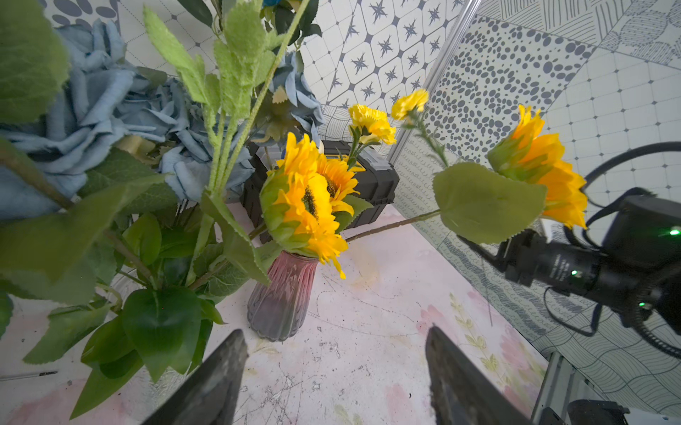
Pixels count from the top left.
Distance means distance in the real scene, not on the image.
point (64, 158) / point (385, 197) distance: 0.65 metres
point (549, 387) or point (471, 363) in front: point (471, 363)
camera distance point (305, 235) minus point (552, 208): -0.03 metres
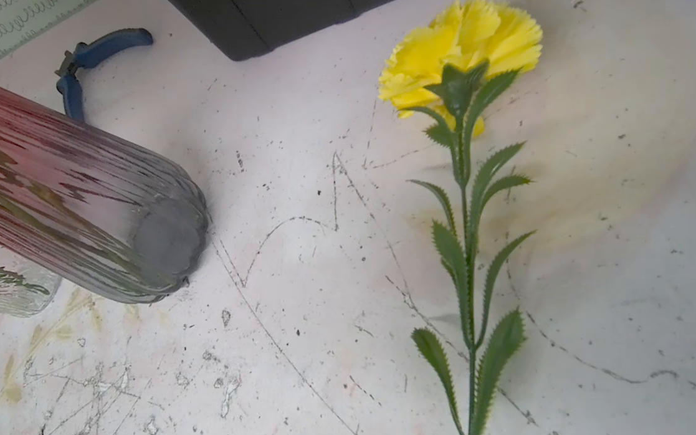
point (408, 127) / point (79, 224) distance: 0.20 metres
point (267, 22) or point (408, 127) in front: point (408, 127)
